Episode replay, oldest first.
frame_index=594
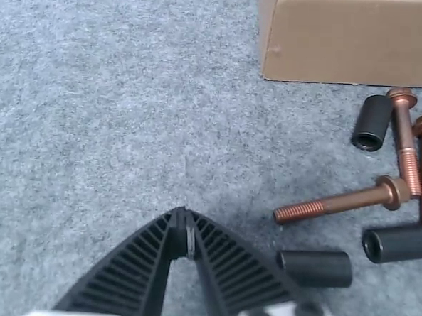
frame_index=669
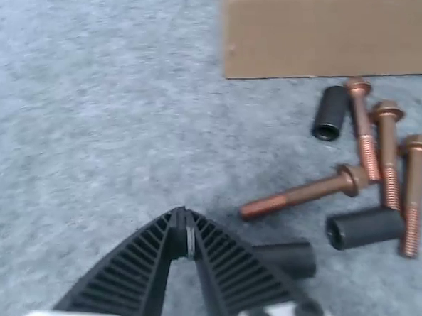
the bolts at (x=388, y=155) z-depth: 20 centimetres
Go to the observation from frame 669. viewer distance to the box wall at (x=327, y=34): 21 centimetres
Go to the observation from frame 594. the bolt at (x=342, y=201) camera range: 18 centimetres
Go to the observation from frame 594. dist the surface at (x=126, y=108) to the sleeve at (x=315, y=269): 16 centimetres
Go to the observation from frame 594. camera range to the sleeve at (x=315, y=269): 16 centimetres
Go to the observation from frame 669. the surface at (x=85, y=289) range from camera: 8 centimetres
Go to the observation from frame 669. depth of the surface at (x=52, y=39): 26 centimetres
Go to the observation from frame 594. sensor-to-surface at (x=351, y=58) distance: 22 centimetres
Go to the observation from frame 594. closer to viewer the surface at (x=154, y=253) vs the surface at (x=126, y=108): the surface at (x=154, y=253)
